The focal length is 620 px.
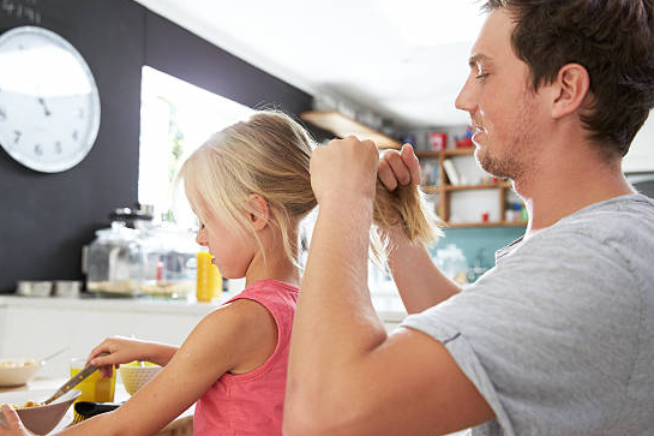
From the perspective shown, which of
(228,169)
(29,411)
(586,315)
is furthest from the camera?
(228,169)

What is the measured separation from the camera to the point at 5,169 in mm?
2778

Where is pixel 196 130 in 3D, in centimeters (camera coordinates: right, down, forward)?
(-89, -60, 423)

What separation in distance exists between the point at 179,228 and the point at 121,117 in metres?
0.80

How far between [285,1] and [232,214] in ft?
8.85

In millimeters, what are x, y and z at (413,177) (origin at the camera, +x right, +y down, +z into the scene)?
(152, -72, 1089)

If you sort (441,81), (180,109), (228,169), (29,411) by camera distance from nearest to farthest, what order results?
(29,411)
(228,169)
(180,109)
(441,81)

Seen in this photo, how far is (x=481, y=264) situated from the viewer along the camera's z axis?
6.64 meters

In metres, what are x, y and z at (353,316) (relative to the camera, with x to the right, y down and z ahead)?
(0.03, 0.11, 0.71)

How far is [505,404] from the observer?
63 cm

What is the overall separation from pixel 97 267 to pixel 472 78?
2.47 metres

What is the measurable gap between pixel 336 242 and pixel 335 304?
86 millimetres

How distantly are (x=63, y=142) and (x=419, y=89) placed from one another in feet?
11.0

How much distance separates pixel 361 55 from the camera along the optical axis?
4564mm

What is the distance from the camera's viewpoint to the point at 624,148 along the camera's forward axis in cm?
89

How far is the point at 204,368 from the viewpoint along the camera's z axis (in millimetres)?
1031

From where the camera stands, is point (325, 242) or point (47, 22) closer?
point (325, 242)

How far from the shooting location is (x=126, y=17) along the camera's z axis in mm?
3485

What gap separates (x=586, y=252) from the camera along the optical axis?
679 mm

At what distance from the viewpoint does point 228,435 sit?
1.10 metres

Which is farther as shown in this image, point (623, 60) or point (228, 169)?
point (228, 169)

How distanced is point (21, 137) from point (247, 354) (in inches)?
87.3

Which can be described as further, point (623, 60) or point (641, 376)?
point (623, 60)
